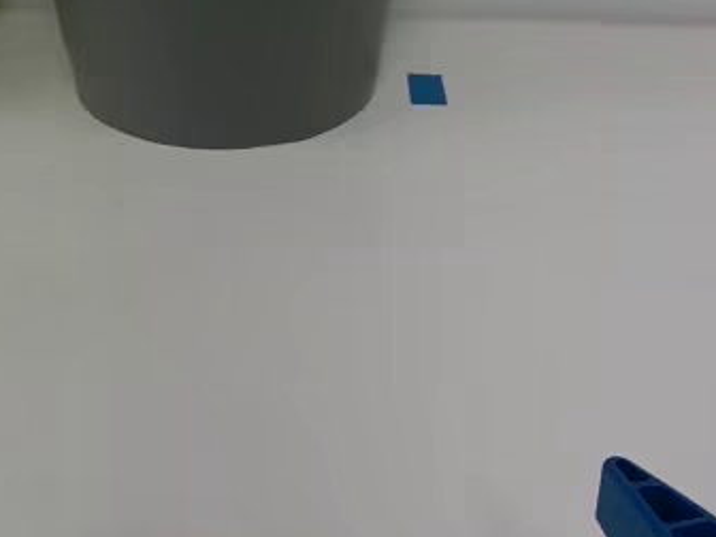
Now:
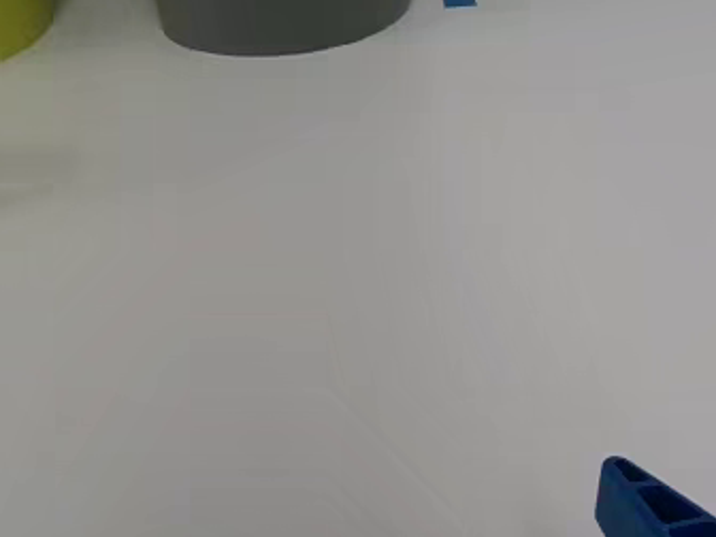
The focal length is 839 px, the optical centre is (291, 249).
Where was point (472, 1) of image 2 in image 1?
[441, 97]
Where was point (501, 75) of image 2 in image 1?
[474, 207]
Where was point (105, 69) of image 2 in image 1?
[0, 139]
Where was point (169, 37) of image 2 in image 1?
[84, 105]
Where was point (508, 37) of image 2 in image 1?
[483, 152]
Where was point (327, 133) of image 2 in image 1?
[259, 269]
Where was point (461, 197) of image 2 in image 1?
[419, 389]
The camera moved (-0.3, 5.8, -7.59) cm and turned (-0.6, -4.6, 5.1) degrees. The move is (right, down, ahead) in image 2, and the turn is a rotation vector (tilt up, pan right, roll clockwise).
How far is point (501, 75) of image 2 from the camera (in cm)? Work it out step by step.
In image 1: (474, 207)
Lens distortion: small
Without the rotation = (474, 207) rotated by (0.6, 4.6, -5.1) degrees = (541, 178)
Shift in y = 178 - 75 = 103 px
Pixels from centre = 178 - 249 = -71 px
Depth = (focal length × move down - pixels from centre × move ahead) / shift = (839 × 5.8 - (-71) × (-7.59)) / 103 = (4866.2 - 538.89) / 103 = 4327.31 / 103 = 42.0 cm
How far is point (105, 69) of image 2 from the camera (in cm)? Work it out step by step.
In image 1: (0, 139)
Lens distortion: small
Without the rotation = (0, 139) rotated by (0.6, 4.6, -5.1) degrees = (64, 156)
Shift in y = 156 - 69 = 87 px
Pixels from centre = 156 - 249 = -93 px
Depth = (focal length × move down - pixels from centre × move ahead) / shift = (839 × 5.8 - (-93) × (-7.59)) / 87 = (4866.2 - 705.87) / 87 = 4160.33 / 87 = 47.8 cm
